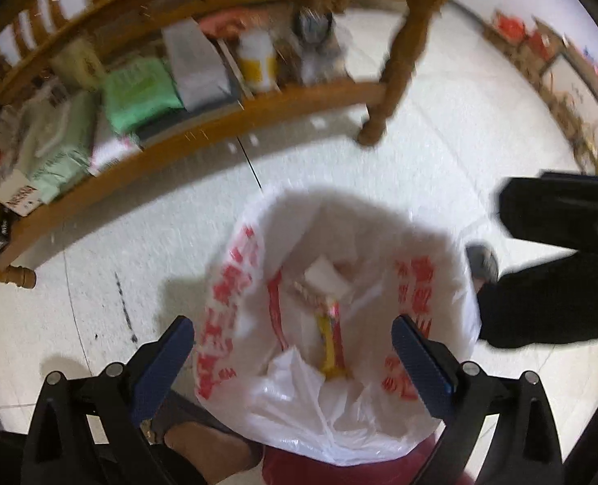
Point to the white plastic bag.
(294, 413)

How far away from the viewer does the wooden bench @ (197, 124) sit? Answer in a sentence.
The wooden bench @ (197, 124) sits about 11.2 inches away.

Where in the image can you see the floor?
(376, 169)

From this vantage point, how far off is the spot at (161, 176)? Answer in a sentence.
It's 18.0 inches away.

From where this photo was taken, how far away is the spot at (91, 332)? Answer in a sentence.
The spot at (91, 332) sits about 14.0 inches away.

